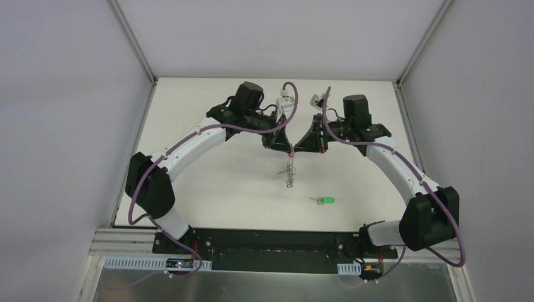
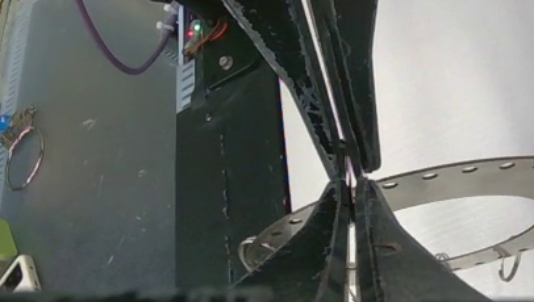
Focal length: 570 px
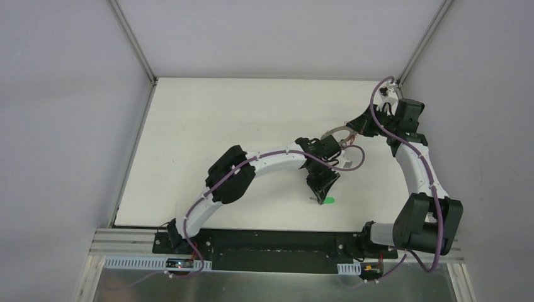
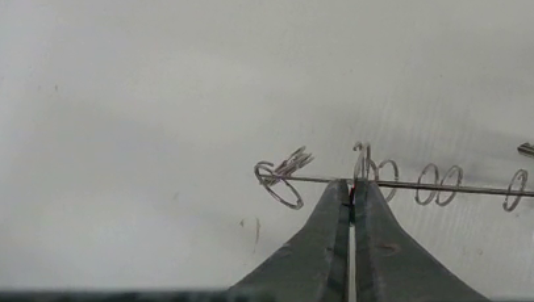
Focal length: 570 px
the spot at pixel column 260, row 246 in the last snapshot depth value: 418 mm
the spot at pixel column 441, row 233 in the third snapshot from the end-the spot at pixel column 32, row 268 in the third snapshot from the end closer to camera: the spot at pixel column 441, row 233 in the third snapshot from the end
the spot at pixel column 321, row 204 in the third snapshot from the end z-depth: 123 mm
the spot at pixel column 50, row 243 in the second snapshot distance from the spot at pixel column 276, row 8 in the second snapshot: 630 mm
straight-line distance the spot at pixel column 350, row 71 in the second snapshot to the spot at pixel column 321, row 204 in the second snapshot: 34 mm
